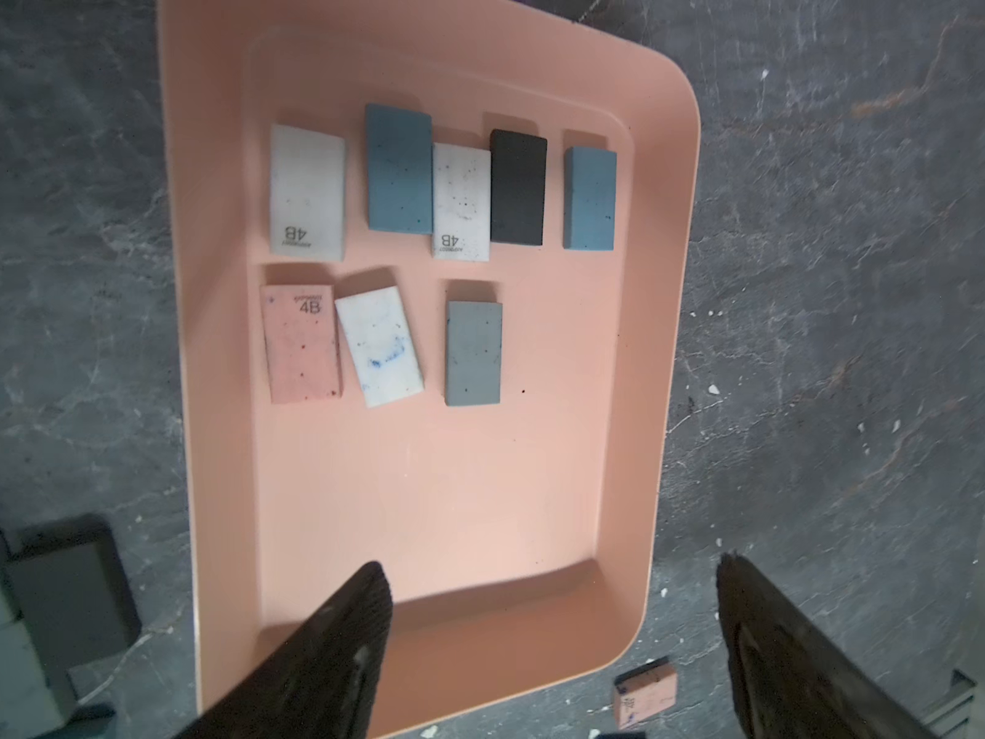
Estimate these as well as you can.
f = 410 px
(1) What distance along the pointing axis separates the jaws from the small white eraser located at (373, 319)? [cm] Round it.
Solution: 10 cm
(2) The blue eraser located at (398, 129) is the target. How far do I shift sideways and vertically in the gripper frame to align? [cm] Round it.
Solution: 6 cm left and 9 cm up
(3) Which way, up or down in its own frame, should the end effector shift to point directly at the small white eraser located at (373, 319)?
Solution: Up
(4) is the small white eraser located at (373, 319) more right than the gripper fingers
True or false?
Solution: False
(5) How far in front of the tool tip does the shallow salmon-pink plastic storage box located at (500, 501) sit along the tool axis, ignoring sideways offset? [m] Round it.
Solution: 0.10 m
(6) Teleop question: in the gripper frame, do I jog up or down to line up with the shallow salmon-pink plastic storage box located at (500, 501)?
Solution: Down
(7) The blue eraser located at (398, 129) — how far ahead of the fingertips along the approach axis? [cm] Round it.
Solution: 12 cm
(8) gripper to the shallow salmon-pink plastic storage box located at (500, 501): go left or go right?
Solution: Left
